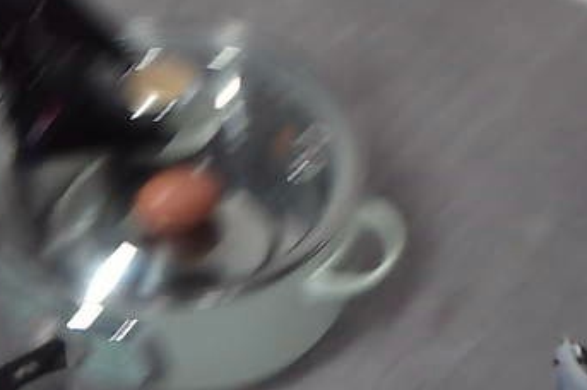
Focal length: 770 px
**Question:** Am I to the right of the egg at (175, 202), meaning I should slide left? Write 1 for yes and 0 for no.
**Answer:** 1

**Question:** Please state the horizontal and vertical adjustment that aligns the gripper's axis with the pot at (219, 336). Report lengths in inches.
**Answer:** left by 2.2, then down by 6.1

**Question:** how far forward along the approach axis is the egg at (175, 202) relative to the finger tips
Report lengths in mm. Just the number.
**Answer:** 376

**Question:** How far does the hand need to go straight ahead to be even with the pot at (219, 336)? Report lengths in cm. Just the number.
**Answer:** 27.2

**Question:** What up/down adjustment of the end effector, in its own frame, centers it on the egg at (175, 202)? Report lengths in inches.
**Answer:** down by 4.4

